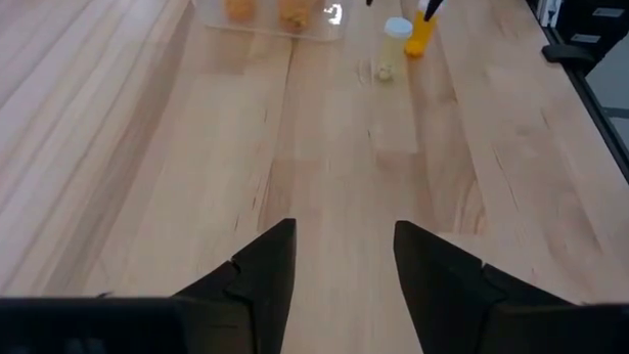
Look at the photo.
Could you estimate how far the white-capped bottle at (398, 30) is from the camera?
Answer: 31.3 cm
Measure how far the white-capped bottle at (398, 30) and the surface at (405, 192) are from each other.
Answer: 15.6 cm
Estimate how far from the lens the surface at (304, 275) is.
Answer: 23.3 cm
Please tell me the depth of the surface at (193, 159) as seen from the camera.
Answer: 28.2 cm
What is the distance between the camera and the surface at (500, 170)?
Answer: 30.2 cm
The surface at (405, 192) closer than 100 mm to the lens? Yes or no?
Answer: no
